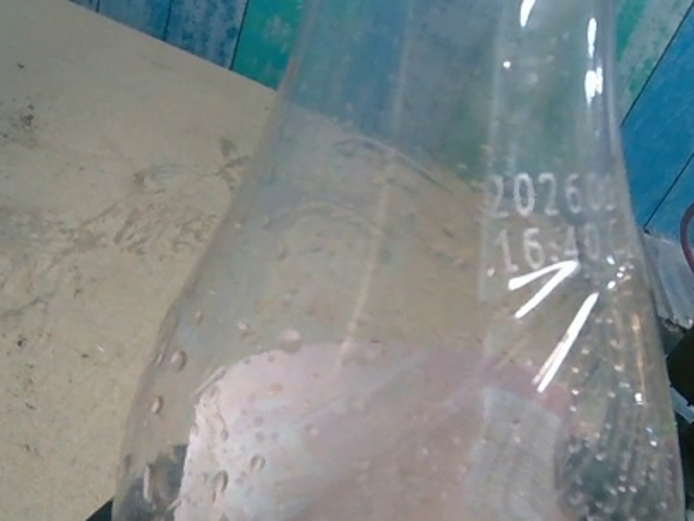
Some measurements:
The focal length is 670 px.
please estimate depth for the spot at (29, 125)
About 0.459m
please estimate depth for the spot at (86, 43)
About 0.604m
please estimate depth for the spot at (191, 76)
About 0.625m
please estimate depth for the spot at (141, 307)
About 0.354m
